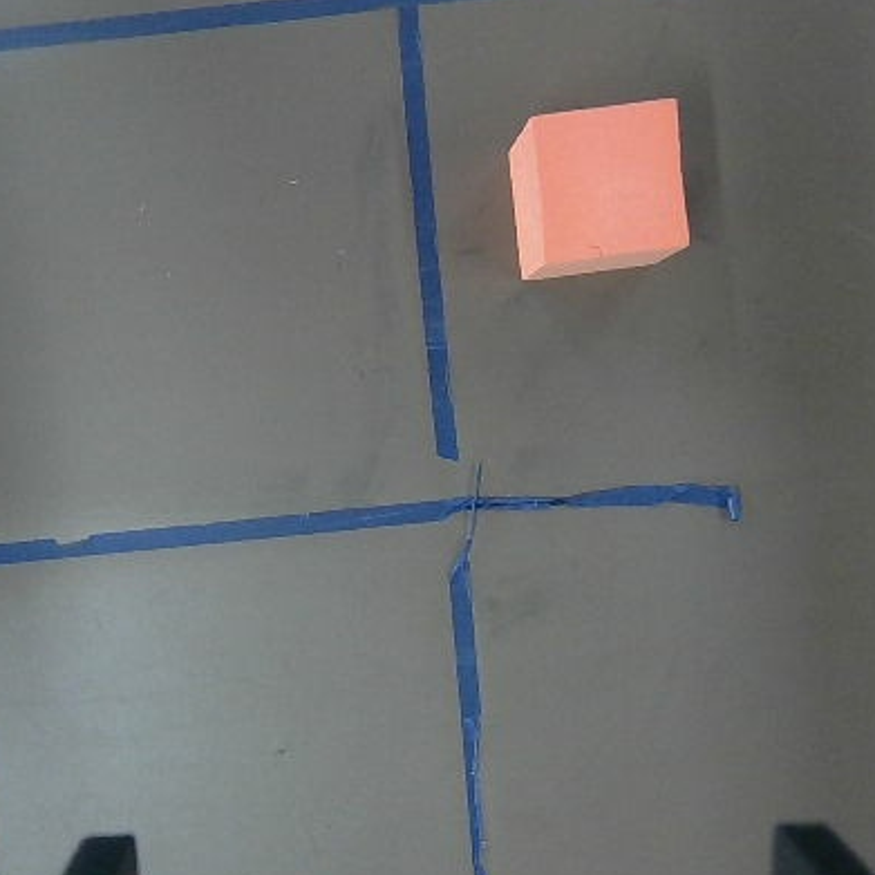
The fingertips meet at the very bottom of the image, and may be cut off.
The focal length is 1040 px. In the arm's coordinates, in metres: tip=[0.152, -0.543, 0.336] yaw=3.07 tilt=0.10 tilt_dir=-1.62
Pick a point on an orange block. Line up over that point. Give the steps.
Orange block: at (598, 186)
Where the gripper would land: (406, 600)
Gap right in the image: about 0.082 m
Gap up in the image: about 0.176 m
Image right, in the arm's axes = (cos(yaw), sin(yaw)) = (cos(3.07), sin(3.07)) = (-0.997, 0.072)
Image up, in the arm's axes = (-sin(yaw), cos(yaw)) = (-0.072, -0.997)
Move = gap right * image right + gap up * image up = 0.082 * (-0.997, 0.072) + 0.176 * (-0.072, -0.997) = (-0.094, -0.170) m
Target = tip + move = (0.152, -0.543) + (-0.094, -0.170) = (0.058, -0.713) m
Distance to move = sqrt((-0.094)^2 + (-0.170)^2) = 0.194 m
Already lined up (within 0.02 m)? 0.194 >= 0.02, so no
